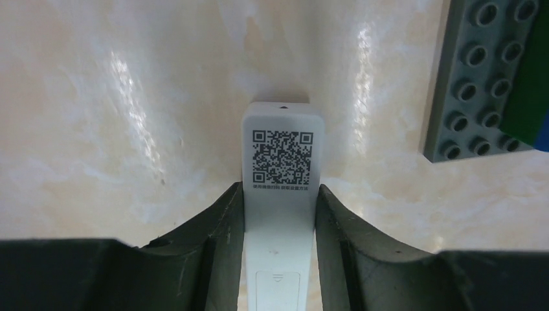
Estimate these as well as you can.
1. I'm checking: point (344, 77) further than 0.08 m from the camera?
yes
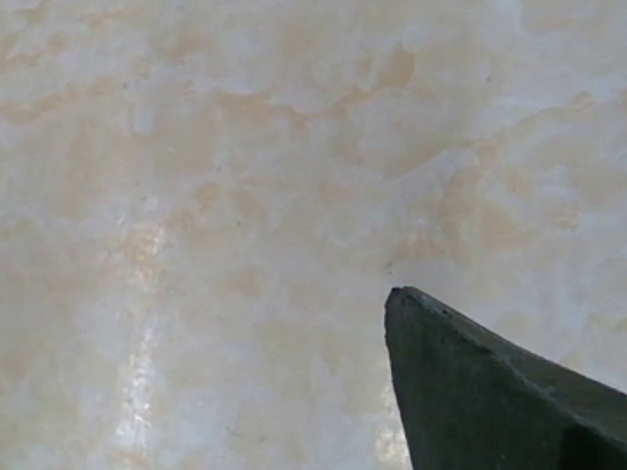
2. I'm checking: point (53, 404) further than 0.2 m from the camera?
yes
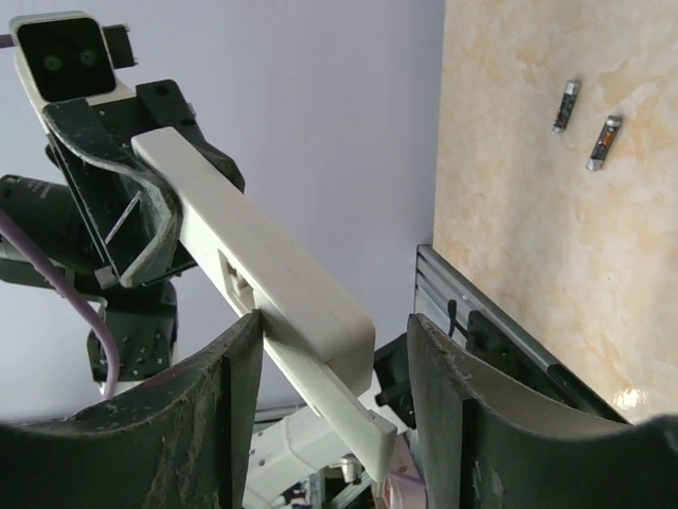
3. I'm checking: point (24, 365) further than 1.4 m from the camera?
no
